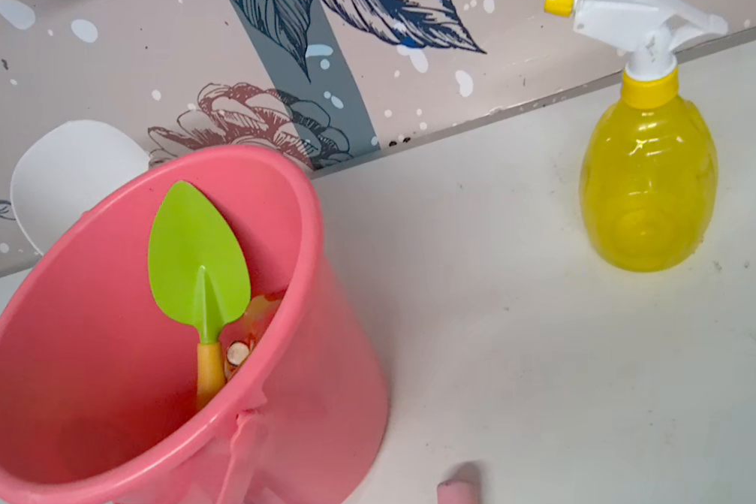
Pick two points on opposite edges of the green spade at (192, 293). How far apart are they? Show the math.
Real size ≈ 7.2 cm
Edges: (159, 307), (247, 272)
Size in pixels = sqrt((247 - 159)^2 + (307 - 272)^2) = 95 px
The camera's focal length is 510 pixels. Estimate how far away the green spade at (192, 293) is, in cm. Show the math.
Distance from the camera = focal length * real size / size in pixels = 510 * 7.2 / 95 = 38.7 cm
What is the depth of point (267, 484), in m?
0.275
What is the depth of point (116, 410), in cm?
33.7
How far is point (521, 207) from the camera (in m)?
0.454
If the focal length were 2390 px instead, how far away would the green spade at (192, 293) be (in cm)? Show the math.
Distance from the camera = focal length * real size / size in pixels = 2390 * 7.2 / 95 = 181.1 cm
